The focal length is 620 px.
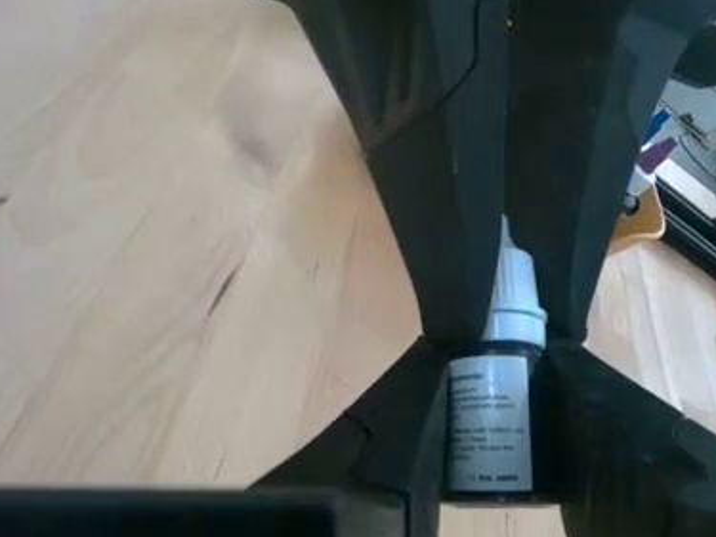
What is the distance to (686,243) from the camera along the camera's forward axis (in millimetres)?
577

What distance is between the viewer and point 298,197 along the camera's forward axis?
13.23 inches

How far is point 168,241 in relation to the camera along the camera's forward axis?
277mm

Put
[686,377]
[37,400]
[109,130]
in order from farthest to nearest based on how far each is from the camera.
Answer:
[686,377]
[109,130]
[37,400]

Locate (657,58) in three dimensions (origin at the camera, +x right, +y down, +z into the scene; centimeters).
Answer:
(5.3, -3.7, 10.4)

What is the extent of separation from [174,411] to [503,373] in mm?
174

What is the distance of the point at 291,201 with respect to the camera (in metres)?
0.33

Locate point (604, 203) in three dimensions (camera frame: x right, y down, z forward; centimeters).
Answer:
(4.2, -1.1, 10.1)

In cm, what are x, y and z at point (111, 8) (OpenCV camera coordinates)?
(-12.8, -13.7, 34.0)

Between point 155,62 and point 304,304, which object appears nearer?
point 304,304

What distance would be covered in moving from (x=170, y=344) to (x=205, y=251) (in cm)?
5.1

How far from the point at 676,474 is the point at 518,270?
48 millimetres

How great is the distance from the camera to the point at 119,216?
270 millimetres

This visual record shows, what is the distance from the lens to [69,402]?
0.719 ft

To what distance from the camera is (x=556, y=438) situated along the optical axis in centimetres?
9.0

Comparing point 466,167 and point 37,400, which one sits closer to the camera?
point 466,167

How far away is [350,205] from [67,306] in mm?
163

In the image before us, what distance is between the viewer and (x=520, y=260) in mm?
102

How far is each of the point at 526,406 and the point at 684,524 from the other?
0.127 feet

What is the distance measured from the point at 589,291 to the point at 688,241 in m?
0.56

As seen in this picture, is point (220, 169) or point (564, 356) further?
point (220, 169)

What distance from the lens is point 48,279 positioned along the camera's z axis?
240 millimetres

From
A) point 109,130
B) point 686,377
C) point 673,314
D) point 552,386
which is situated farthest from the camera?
point 673,314
